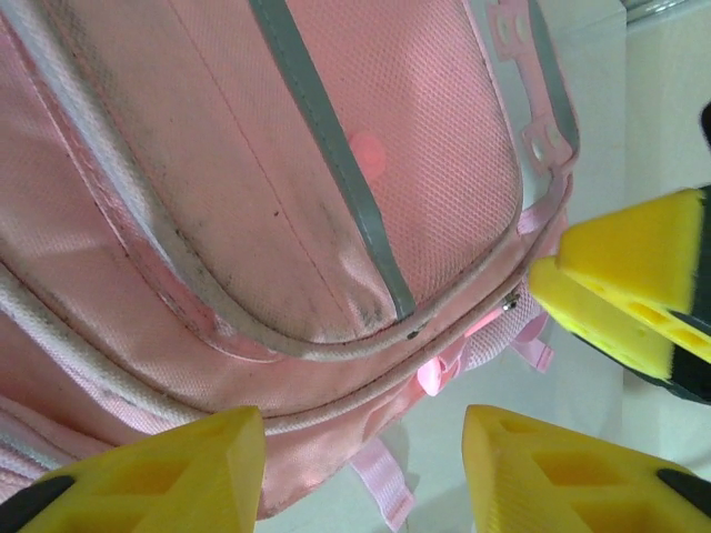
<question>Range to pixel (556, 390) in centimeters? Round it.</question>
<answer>45 centimeters</answer>
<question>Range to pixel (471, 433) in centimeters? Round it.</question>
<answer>9 centimeters</answer>
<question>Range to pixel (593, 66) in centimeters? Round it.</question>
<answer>55 centimeters</answer>
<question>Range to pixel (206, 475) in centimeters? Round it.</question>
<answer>6 centimeters</answer>
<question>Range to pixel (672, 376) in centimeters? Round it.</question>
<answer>16 centimeters</answer>
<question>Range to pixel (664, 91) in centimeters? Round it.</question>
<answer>64 centimeters</answer>
